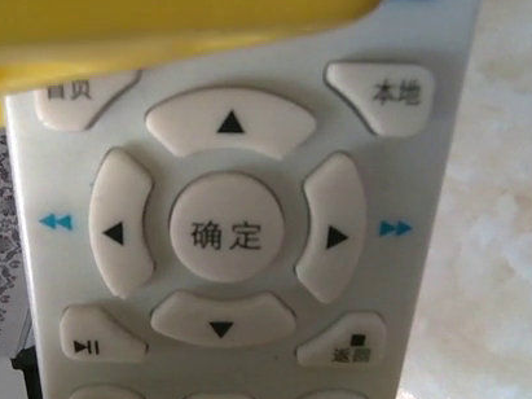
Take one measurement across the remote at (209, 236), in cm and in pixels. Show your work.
True size: about 4.8 cm
Edge pixels: (22, 236), (429, 236)
Size in the image = 429 - 22 = 407 px
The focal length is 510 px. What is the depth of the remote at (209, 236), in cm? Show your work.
Depth = focal length * true size / size in the image = 510 * 4.8 / 407 = 6.0 cm
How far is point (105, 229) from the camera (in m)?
0.059
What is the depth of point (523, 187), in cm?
26.8
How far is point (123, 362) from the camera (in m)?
0.065
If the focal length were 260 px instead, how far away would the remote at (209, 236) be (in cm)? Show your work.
Depth = focal length * true size / size in the image = 260 * 4.8 / 407 = 3.1 cm
